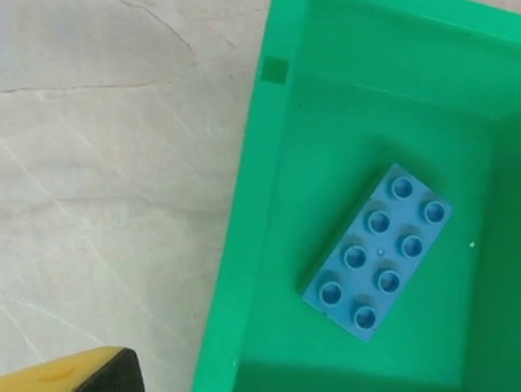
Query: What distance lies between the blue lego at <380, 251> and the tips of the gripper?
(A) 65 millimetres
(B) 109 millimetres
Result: (B)
